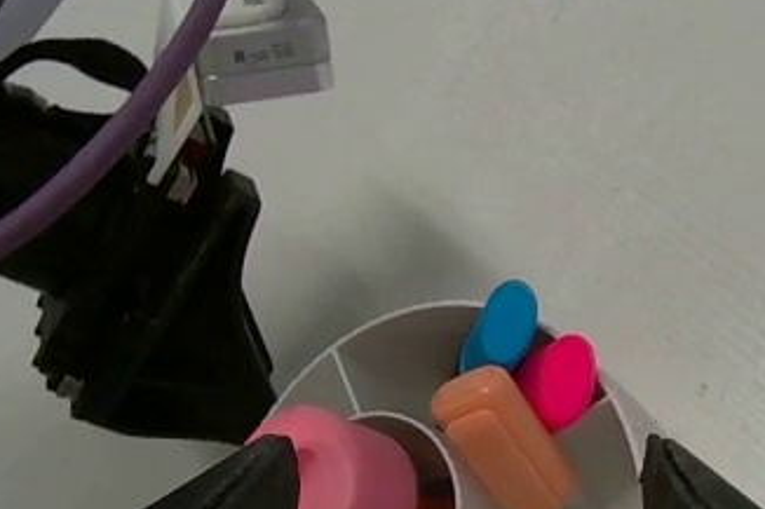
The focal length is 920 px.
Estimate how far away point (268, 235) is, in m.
0.486
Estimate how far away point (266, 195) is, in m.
0.497
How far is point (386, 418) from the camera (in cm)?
26.3
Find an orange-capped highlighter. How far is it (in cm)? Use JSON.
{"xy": [484, 414], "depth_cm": 23.6}
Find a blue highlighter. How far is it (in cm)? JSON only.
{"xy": [503, 331], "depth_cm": 25.2}
